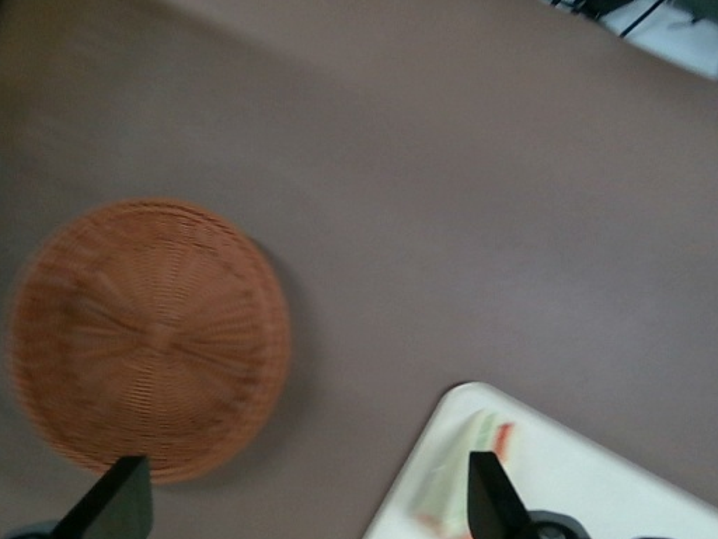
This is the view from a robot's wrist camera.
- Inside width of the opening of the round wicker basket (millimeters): 275
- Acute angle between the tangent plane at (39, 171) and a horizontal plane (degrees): 0
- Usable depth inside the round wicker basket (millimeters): 40
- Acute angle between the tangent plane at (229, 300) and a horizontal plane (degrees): 1
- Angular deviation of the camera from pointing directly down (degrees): 5
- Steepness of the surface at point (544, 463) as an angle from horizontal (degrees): 1
